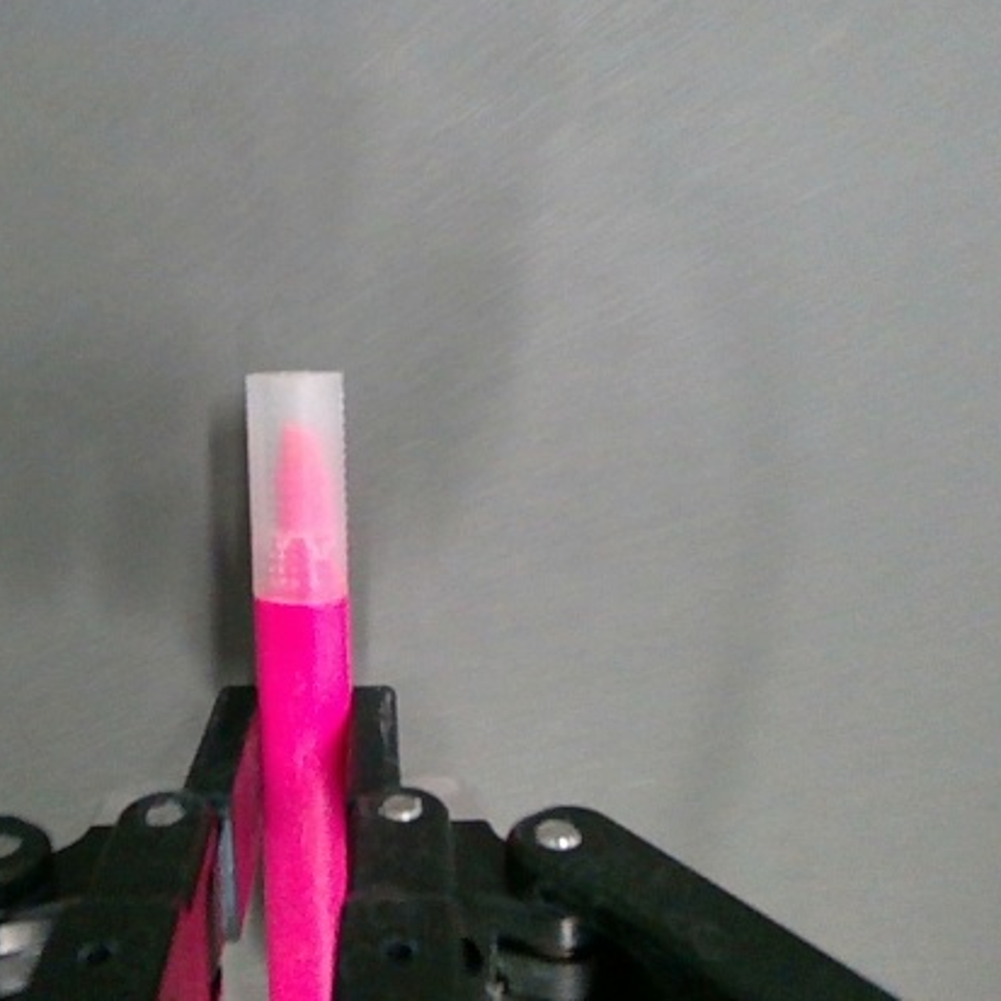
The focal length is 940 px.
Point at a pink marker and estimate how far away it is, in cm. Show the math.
Location: (294, 408)
Opposite edges: (258, 688), (350, 685)
Span in the image = sqrt((350 - 258)**2 + (688 - 685)**2) = 92 px
Physical span ~ 1.5 cm
Depth = focal length * physical span / span in the image = 940 * 1.5 / 92 = 15.3 cm
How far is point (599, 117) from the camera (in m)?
0.173
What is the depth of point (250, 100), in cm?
16.7
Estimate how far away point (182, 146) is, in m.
0.166
